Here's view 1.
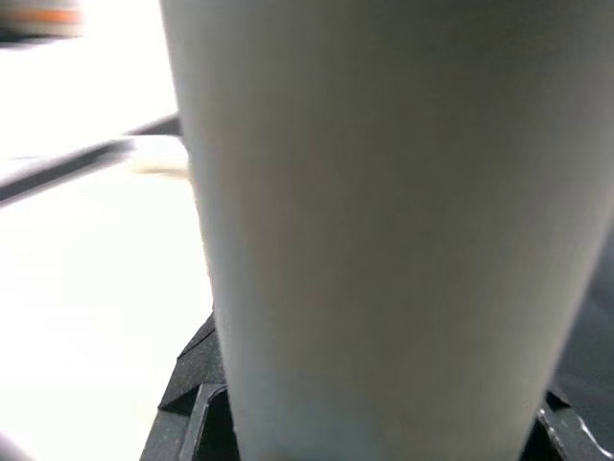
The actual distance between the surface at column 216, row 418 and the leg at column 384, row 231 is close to 0.042 m.
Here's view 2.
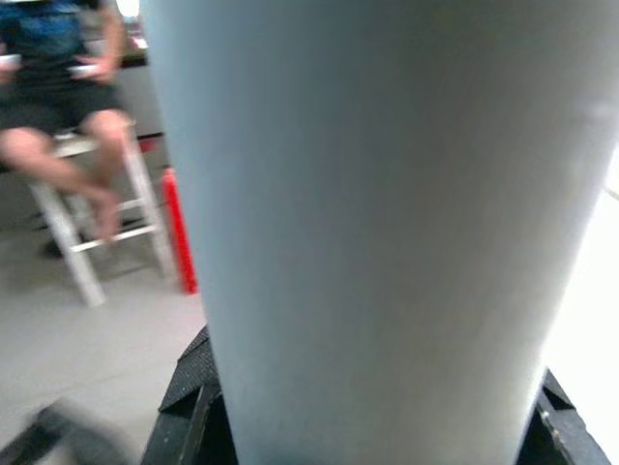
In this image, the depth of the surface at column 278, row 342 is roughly 0.054 m.
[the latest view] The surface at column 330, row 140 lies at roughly 0.042 m from the camera.
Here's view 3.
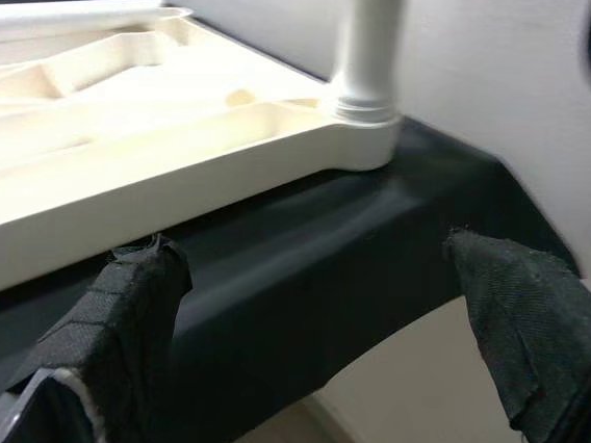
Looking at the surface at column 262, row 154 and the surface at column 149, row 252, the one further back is the surface at column 262, row 154.
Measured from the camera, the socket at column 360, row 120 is 0.282 m away.
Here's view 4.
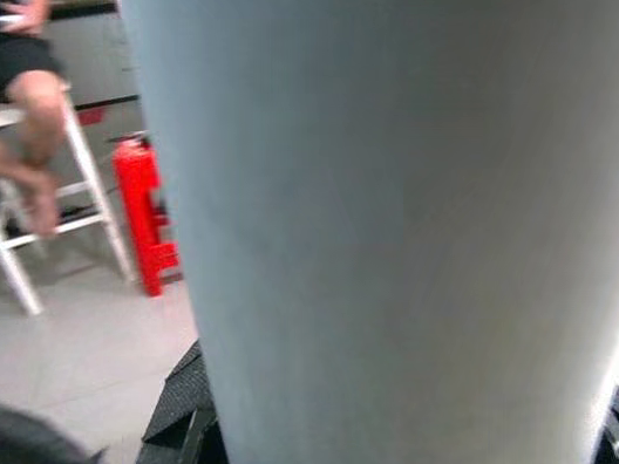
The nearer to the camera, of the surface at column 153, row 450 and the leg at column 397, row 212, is the leg at column 397, row 212.
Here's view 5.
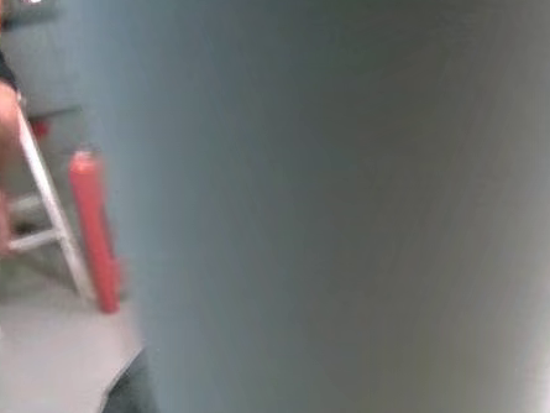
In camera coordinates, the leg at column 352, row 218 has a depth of 0.045 m.
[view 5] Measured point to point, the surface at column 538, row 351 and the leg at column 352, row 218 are 0.026 m apart.
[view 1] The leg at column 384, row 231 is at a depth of 0.043 m.
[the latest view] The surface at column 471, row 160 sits 0.042 m from the camera.
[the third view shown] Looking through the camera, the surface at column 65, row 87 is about 0.353 m away.
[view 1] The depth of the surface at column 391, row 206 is 0.042 m.
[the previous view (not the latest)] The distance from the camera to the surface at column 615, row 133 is 0.040 m.
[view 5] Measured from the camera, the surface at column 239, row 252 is 0.048 m away.
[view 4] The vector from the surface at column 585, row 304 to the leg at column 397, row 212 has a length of 0.023 m.
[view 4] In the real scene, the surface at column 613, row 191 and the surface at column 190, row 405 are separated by 0.060 m, point to point.
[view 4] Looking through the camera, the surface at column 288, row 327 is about 0.051 m away.
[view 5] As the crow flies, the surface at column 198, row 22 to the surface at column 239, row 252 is 0.021 m.
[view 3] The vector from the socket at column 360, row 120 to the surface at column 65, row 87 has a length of 0.255 m.
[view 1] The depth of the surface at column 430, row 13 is 0.035 m.
